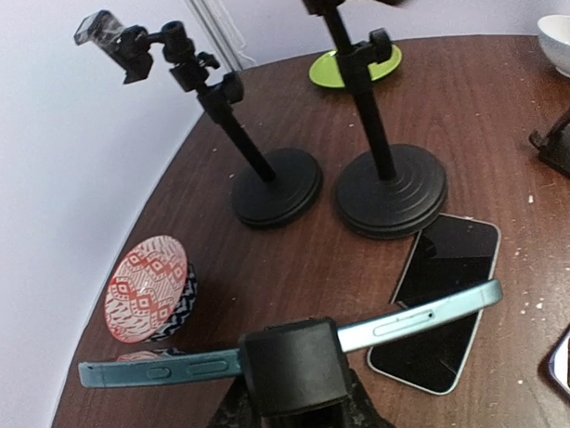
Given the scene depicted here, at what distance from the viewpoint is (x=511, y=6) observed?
0.380 m

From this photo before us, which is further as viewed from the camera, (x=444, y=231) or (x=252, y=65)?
(x=252, y=65)

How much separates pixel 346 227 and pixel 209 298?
15.9cm

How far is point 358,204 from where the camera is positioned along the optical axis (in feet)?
0.928

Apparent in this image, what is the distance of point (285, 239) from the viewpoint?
0.321 metres

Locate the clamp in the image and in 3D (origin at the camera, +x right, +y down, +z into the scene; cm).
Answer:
(294, 363), at (0.2, 3.5, 6.8)

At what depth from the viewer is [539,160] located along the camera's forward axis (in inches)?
9.67

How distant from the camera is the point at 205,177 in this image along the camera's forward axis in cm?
44.6

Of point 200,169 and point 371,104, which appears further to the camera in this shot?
point 200,169

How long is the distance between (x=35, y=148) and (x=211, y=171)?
267 millimetres

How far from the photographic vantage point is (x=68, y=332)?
14.40 inches

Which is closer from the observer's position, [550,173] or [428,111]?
[550,173]

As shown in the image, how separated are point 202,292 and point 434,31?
590 millimetres

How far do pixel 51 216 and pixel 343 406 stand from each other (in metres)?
0.457

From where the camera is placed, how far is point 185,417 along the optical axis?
0.790 ft

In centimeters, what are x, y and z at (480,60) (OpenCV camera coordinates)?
(29.3, -23.5, 37.0)

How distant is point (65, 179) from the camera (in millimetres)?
378

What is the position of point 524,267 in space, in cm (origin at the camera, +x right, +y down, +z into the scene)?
(19.6, 4.3, 20.2)
